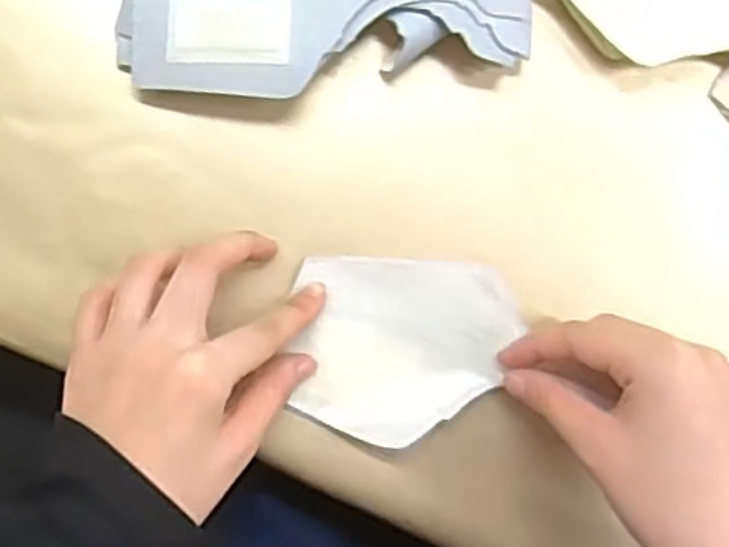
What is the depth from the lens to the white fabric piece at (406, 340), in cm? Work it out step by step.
Edge pixels: (294, 339), (518, 338)
Real span across the line of sight ~ 10.4 cm
Span in the image = sqrt((518 - 294)**2 + (339 - 338)**2) = 224 px
Focal length ~ 870 px
Depth = focal length * real span / span in the image = 870 * 10.4 / 224 = 40.4 cm
